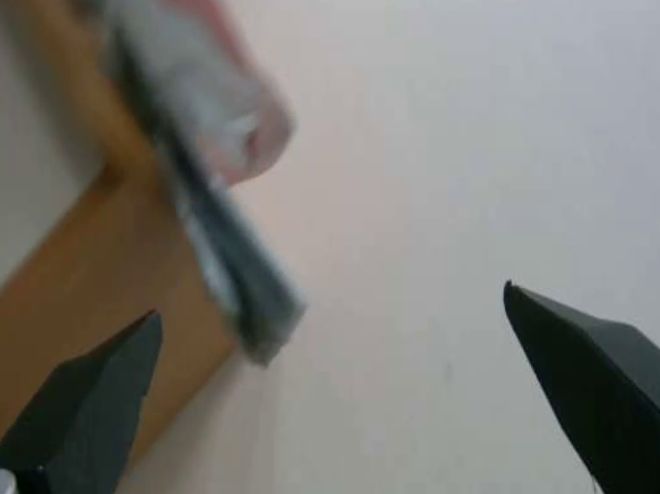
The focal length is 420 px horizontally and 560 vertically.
<question>Camera distance of pixel x=299, y=343 (inches)? Leave out the unit.</question>
<answer>21.5</answer>
<question>For this image, determine the depth of pixel x=484, y=190. (in inches) Leave out the unit.</question>
<answer>21.2</answer>
<question>how far away is pixel x=337, y=467 from the camera in this shot
(in inches) Leave out the unit.</question>
<answer>20.5</answer>
